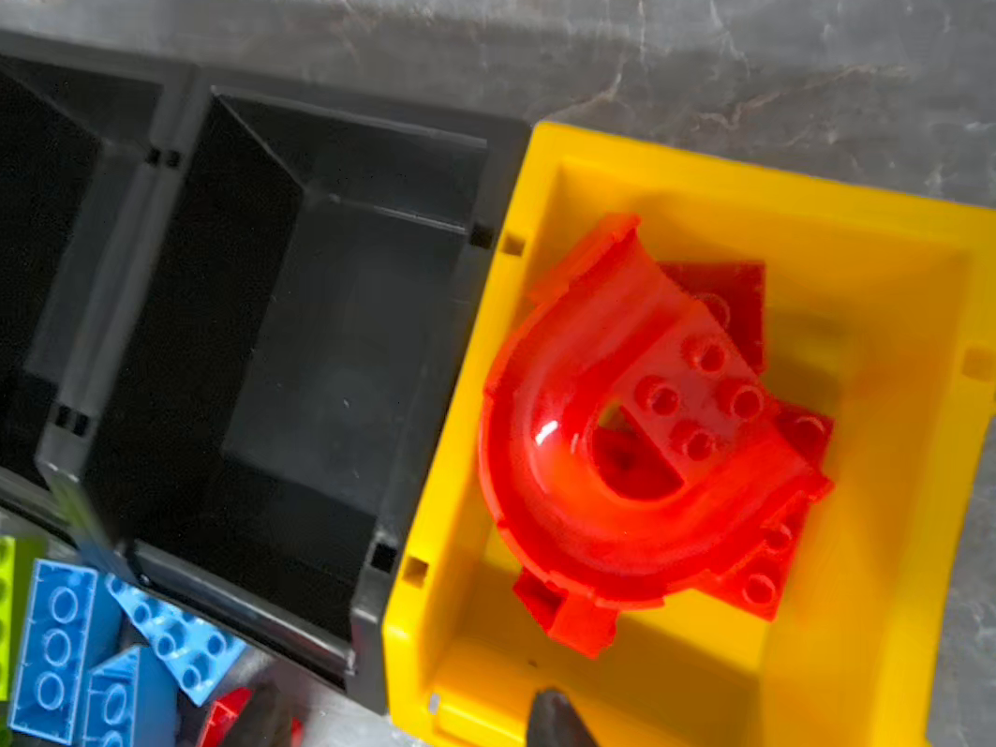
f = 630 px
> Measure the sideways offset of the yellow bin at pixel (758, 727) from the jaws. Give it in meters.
right 0.110 meters
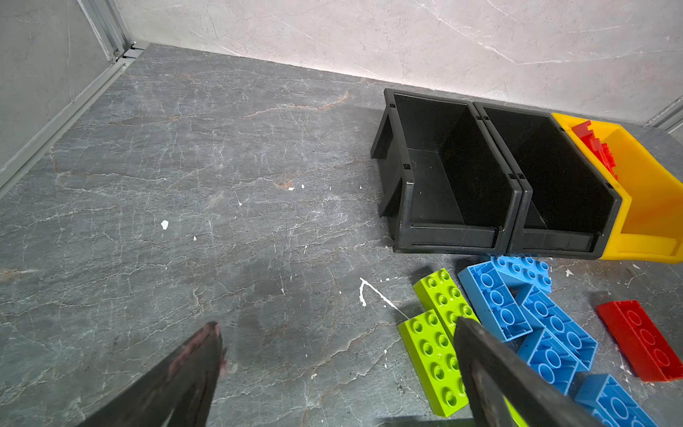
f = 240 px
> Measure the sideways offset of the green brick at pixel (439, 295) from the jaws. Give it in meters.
right 0.094 meters
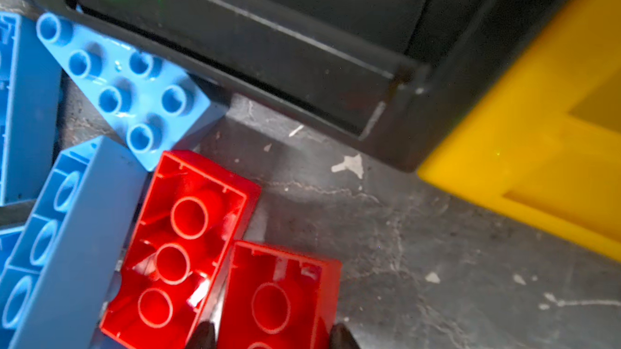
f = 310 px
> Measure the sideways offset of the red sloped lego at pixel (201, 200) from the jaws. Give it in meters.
left 0.022 meters
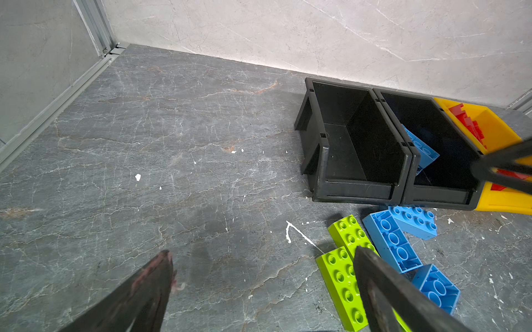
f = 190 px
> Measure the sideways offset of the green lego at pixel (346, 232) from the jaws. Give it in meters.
right 0.100 meters
